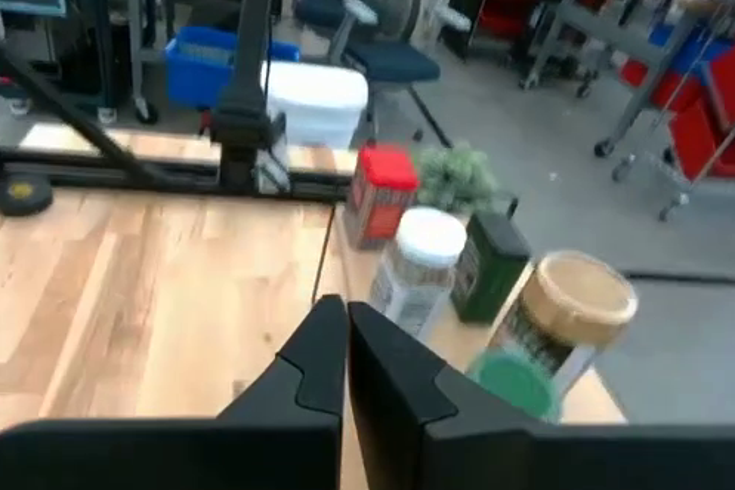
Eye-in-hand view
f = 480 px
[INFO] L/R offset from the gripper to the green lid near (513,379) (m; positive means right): +0.093
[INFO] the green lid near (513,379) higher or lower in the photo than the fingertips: lower
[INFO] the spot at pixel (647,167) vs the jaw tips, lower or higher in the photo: higher
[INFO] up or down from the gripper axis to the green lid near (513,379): down
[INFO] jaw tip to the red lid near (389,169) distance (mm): 338
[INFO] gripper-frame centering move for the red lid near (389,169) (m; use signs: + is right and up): (+0.069, -0.038)
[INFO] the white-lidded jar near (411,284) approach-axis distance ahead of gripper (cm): 19.3
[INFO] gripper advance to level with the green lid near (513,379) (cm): 9.7
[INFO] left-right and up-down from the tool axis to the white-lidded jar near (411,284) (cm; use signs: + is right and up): (+6.4, -8.6)
